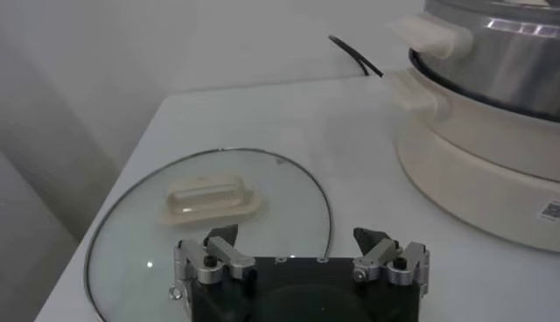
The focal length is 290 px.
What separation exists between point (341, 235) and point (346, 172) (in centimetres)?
10.8

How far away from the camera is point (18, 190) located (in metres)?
0.568

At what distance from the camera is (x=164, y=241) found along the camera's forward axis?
331mm

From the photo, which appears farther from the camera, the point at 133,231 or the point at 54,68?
the point at 54,68

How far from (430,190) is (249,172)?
23.5 cm

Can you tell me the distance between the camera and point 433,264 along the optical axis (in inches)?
11.55

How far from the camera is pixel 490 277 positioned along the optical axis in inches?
10.94

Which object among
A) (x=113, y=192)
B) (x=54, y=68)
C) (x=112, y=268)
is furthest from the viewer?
(x=54, y=68)

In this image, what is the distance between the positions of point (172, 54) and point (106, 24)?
12.7 centimetres

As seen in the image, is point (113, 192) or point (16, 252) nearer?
point (113, 192)

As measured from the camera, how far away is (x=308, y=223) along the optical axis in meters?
0.338

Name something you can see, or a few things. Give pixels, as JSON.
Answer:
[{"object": "round glass lid", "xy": [131, 227]}]

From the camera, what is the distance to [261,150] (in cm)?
45.1

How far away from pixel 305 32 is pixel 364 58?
142mm

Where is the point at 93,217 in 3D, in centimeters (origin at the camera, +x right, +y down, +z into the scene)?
(-56.7, 16.6, 85.8)

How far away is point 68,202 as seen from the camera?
813 mm

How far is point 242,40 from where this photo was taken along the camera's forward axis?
0.580 meters

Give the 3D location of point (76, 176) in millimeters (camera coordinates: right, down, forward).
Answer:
(-542, 37, 754)
